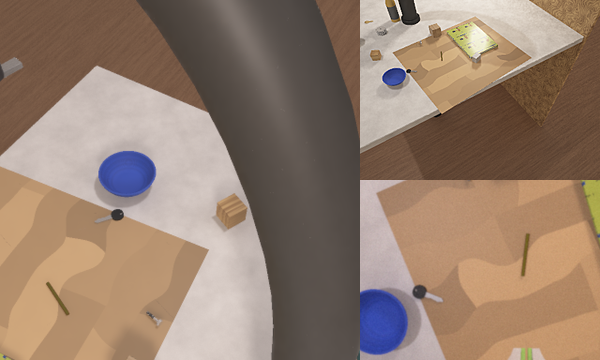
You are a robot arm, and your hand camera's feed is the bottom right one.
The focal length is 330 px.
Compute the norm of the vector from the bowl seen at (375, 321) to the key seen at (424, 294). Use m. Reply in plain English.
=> The actual distance between the bowl seen at (375, 321) and the key seen at (424, 294) is close to 0.079 m.
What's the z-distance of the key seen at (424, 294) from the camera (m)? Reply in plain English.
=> The camera sees the key seen at (424, 294) at a depth of 0.448 m.
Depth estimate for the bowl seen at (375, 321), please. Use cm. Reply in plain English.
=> The bowl seen at (375, 321) is at a depth of 46.4 cm.
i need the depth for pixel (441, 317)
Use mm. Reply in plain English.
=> Pixel (441, 317) is at a depth of 450 mm.
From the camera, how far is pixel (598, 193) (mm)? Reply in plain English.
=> Looking through the camera, pixel (598, 193) is about 383 mm away.
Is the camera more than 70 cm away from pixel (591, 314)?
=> no
